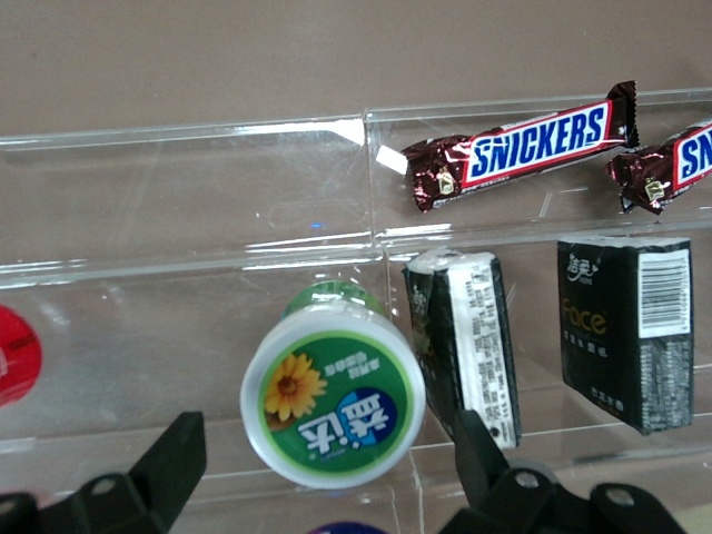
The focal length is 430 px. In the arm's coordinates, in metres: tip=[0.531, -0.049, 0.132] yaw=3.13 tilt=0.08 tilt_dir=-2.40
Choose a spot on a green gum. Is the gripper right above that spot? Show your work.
Green gum: pixel (334, 398)
Spot straight below the gripper: (334, 414)
Offset right in the image ≈ 0.001 m
Offset up in the image ≈ 0.017 m
Image right, in the arm's axes = (cos(yaw), sin(yaw)) = (cos(3.13), sin(3.13)) = (-1.000, 0.012)
Image up, in the arm's axes = (-sin(yaw), cos(yaw)) = (-0.012, -1.000)
Move = offset right × image right + offset up × image up = 0.001 × (-1.000, 0.012) + 0.017 × (-0.012, -1.000) = (-0.001, -0.017) m
New position = tip + move = (0.531, -0.049) + (-0.001, -0.017) = (0.530, -0.066) m
Distance to move = √((-0.001)² + (-0.017)²) = 0.017 m
Lined up (within 0.02 m)? 0.017 < 0.02, so yes
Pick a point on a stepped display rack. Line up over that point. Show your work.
Stepped display rack: pixel (223, 199)
Spot straight below the gripper: (334, 414)
Offset right in the image ≈ -0.071 m
Offset up in the image ≈ 0.090 m
Image right, in the arm's axes = (cos(yaw), sin(yaw)) = (cos(3.13), sin(3.13)) = (-1.000, 0.012)
Image up, in the arm's axes = (-sin(yaw), cos(yaw)) = (-0.012, -1.000)
Move = offset right × image right + offset up × image up = -0.071 × (-1.000, 0.012) + 0.090 × (-0.012, -1.000) = (0.070, -0.091) m
New position = tip + move = (0.531, -0.049) + (0.070, -0.091) = (0.601, -0.140) m
Distance to move = √(0.070² + (-0.091)²) = 0.115 m
Lined up before the move (within 0.02 m)? 0.115 ≥ 0.02, so no
